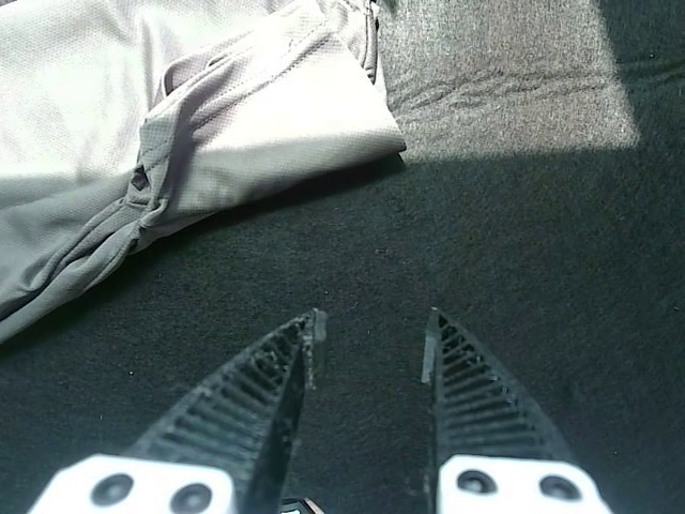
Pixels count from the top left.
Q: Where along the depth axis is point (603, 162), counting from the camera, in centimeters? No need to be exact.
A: 28
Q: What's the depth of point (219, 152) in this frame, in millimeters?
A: 258
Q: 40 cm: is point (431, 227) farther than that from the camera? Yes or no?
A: No.
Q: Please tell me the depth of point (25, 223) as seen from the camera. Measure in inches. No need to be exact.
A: 10
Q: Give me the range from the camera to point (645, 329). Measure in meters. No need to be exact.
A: 0.28
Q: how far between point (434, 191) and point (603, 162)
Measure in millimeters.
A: 99
